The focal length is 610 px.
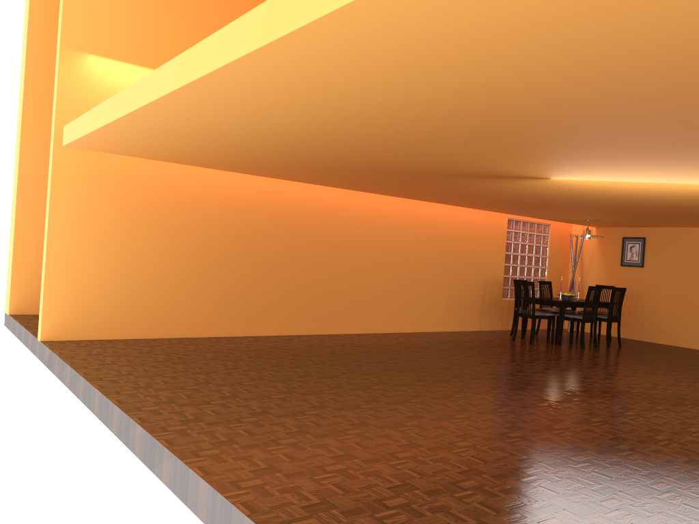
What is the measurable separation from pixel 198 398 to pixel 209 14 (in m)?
4.23

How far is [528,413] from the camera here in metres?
4.01

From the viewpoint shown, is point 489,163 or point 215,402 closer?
point 215,402

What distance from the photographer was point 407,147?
407 centimetres

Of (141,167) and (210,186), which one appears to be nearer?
(141,167)

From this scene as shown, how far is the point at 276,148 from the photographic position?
14.6ft

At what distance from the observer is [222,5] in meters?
6.32

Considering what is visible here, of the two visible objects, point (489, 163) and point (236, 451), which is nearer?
point (236, 451)

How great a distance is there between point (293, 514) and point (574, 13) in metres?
1.92

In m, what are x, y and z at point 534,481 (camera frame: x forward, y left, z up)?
(2.73, -0.83, -0.99)

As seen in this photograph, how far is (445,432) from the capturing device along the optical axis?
135 inches

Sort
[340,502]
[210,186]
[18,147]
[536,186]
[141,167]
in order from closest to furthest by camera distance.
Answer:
[340,502] < [536,186] < [141,167] < [210,186] < [18,147]

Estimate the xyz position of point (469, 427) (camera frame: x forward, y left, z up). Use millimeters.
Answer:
(3567, -710, -976)

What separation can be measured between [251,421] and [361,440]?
2.12 feet

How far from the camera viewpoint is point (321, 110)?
3187 mm

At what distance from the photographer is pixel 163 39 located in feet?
19.6

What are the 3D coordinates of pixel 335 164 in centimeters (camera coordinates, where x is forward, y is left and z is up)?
(502, 12, 81)

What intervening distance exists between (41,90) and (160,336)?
345 cm

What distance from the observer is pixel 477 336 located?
26.8 feet

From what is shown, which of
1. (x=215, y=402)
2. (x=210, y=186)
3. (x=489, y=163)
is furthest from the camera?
(x=210, y=186)

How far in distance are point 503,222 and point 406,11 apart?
7593 millimetres

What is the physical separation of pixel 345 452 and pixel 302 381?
1.61 metres

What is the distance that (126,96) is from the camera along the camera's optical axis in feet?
12.0
